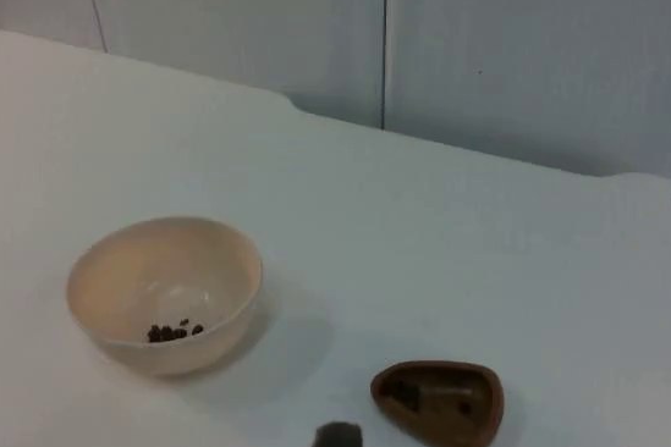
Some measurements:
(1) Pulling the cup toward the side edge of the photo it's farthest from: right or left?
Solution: left
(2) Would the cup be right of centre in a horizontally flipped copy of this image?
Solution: no
